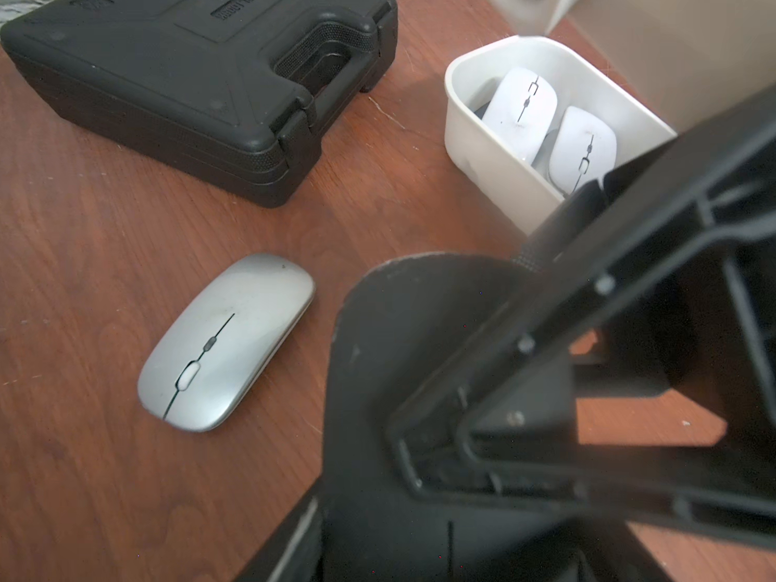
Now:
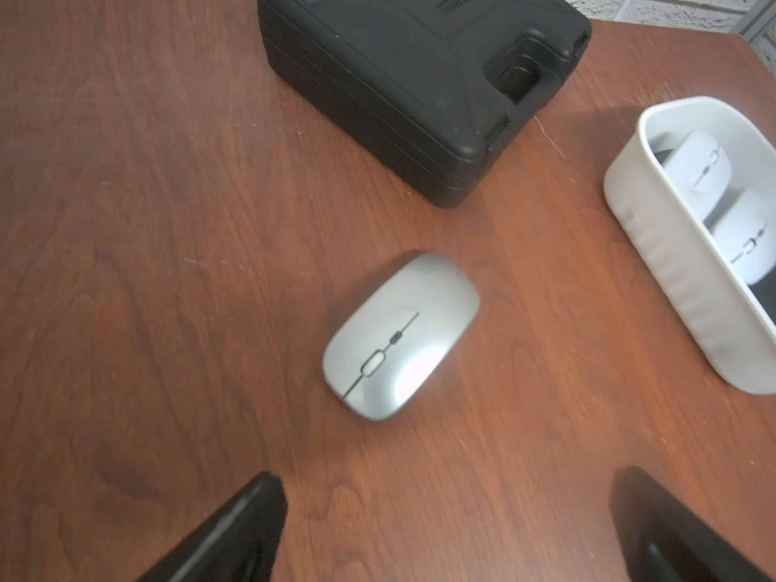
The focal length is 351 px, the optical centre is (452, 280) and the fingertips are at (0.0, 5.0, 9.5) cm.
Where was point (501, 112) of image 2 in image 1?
[289, 98]
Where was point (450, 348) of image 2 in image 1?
[282, 338]
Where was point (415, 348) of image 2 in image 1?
[233, 348]
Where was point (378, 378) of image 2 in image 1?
[195, 388]
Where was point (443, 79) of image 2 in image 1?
[220, 81]
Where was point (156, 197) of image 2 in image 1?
out of view
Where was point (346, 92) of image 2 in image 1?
[129, 120]
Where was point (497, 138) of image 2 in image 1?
[286, 124]
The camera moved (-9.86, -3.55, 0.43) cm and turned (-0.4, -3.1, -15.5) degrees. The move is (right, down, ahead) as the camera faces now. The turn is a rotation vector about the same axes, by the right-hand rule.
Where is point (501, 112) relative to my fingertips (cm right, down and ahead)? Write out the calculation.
In image 1: (289, 98)
Lens distortion: small
Without the rotation = (289, 98) rotated by (0.4, 3.1, 15.5) degrees = (364, 65)
Parallax in x = 364 - 501 = -137 px
Pixels from centre = 364 - 452 = -88 px
Depth = (focal length × move right - pixels from centre × move ahead) / parallax = (351 × (-9.86) - (-88) × 0.43) / (-137) = (-3460.86 - (-37.84)) / (-137) = -3423.02 / (-137) = 25.0 cm
Right of the camera ≈ 3.5 cm
Down from the camera ≈ -11.2 cm
Offset = (right, down, depth) - fingertips = (3.5, -11.2, 25.0) - (0.0, 5.0, 9.5) = (3.5, -16.2, 15.5) cm
Between the fingers? no
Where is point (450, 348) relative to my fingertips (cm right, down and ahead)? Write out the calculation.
In image 1: (282, 338)
Lens distortion: small
Without the rotation = (282, 338) rotated by (0.4, 3.1, 15.5) degrees = (296, 290)
Parallax in x = 296 - 450 = -154 px
Pixels from centre = 296 - 452 = -156 px
Depth = (focal length × move right - pixels from centre × move ahead) / parallax = (351 × (-9.86) - (-156) × 0.43) / (-154) = (-3460.86 - (-67.08)) / (-154) = -3393.78 / (-154) = 22.0 cm
Right of the camera ≈ -0.2 cm
Down from the camera ≈ 4.0 cm
Offset = (right, down, depth) - fingertips = (-0.2, 4.0, 22.0) - (0.0, 5.0, 9.5) = (-0.2, -1.0, 12.5) cm
Between the fingers? no
